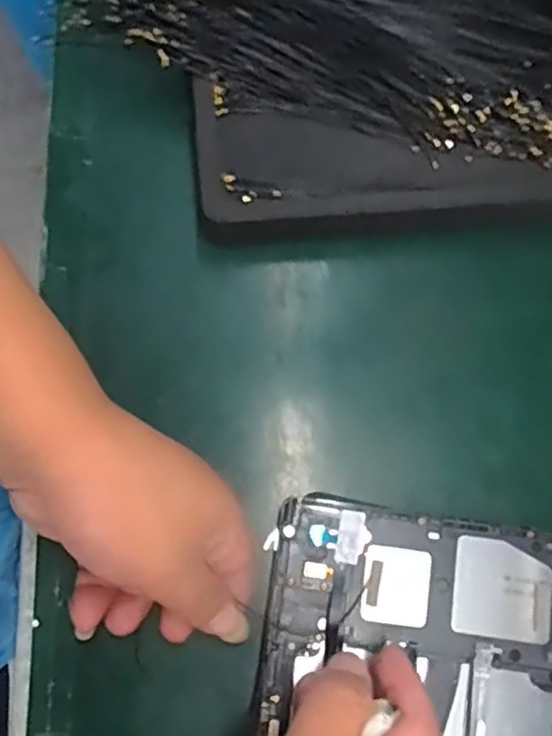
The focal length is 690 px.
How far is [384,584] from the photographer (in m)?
0.286

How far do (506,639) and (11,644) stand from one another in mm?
214

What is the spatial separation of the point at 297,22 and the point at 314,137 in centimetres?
5.7

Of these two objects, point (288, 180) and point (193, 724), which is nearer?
point (193, 724)

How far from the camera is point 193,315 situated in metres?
0.336

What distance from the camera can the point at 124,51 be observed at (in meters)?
0.357

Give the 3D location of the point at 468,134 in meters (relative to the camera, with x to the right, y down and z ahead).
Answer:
(0.092, -0.108, 0.361)

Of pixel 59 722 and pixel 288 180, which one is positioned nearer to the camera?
pixel 59 722

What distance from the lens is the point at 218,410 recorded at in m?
0.332

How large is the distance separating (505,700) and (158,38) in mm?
332

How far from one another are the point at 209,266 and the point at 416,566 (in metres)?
0.168

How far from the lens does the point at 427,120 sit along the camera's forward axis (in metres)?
0.360

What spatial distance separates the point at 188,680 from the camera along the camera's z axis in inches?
11.21

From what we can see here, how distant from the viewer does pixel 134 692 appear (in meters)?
0.282

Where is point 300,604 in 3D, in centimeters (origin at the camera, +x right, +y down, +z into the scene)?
(1.1, 10.0, 28.2)

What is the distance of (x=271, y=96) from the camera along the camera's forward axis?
0.359m

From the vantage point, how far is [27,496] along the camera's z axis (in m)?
0.245

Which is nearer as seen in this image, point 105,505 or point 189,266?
point 105,505

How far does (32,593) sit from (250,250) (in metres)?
0.188

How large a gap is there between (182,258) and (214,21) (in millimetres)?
115

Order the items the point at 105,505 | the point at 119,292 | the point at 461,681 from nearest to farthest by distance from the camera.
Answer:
the point at 105,505 < the point at 461,681 < the point at 119,292

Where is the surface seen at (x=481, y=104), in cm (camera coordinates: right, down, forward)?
(9.8, -12.2, 36.3)

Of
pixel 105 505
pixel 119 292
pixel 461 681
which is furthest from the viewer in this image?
pixel 119 292
